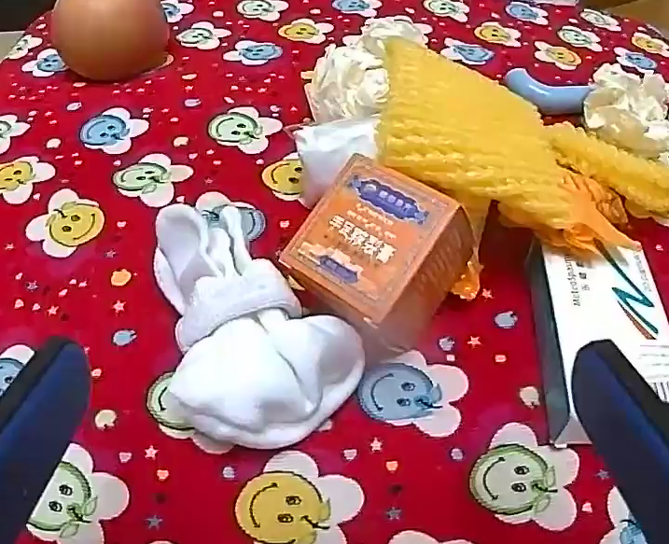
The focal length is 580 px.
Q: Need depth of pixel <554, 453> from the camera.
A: 18.0 centimetres
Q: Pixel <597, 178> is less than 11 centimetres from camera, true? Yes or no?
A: no
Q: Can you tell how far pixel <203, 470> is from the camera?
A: 17.5 centimetres
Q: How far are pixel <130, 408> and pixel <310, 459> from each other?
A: 6.4 centimetres
